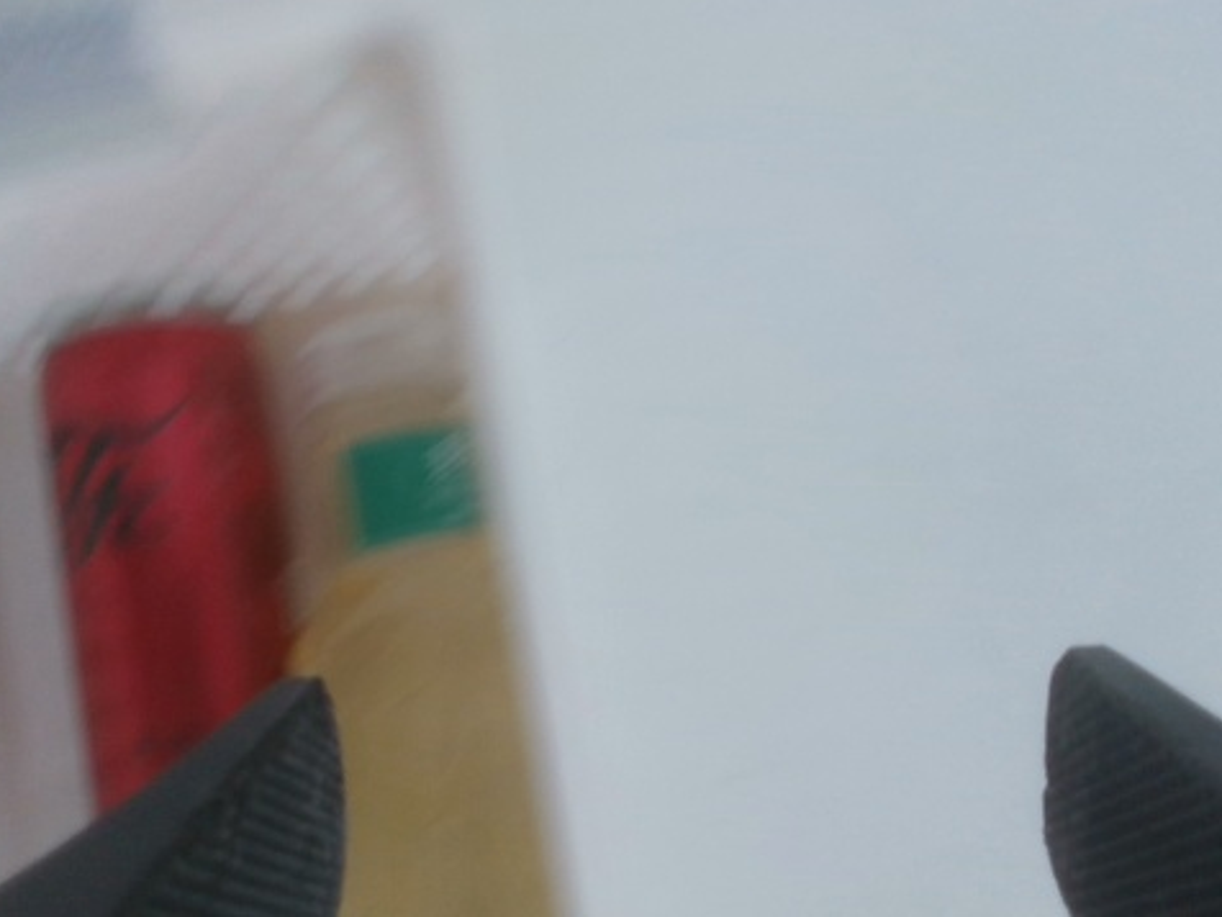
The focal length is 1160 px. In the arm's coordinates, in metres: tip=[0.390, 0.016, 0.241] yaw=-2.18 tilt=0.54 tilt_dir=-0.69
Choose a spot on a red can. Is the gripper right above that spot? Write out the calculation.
Red can: at (155, 401)
Going straight down, the gripper lands at: (654, 698)
Error right in the image ≈ -0.119 m
Error up in the image ≈ 0.074 m
Image right, in the arm's axes = (cos(yaw), sin(yaw)) = (cos(-2.18), sin(-2.18)) = (-0.572, -0.820)
Image up, in the arm's axes = (-sin(yaw), cos(yaw)) = (0.820, -0.572)
Move = error right · image right + error up · image up = -0.119 · (-0.572, -0.820) + 0.074 · (0.820, -0.572) = (0.129, 0.055) m
Goal = tip + move = (0.390, 0.016) + (0.129, 0.055) = (0.519, 0.071) m
Length of the move = √(0.129² + 0.055²) = 0.140 m
Lined up (within 0.02 m)? 0.140 ≥ 0.02, so no
